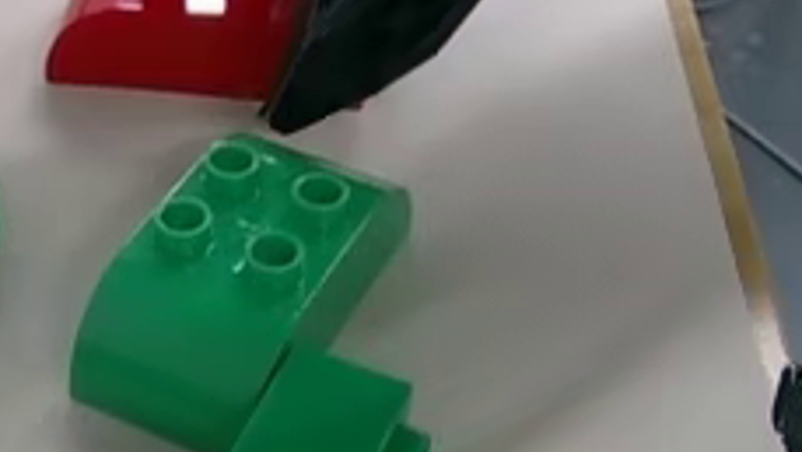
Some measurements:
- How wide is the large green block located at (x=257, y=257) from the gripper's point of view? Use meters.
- around 0.032 meters
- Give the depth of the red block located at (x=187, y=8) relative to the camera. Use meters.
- around 0.256 meters
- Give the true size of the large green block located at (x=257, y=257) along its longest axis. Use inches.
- around 2.1 inches
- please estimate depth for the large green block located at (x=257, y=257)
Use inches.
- around 8.5 inches
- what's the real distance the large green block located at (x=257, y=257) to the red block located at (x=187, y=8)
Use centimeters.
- around 6.3 centimeters
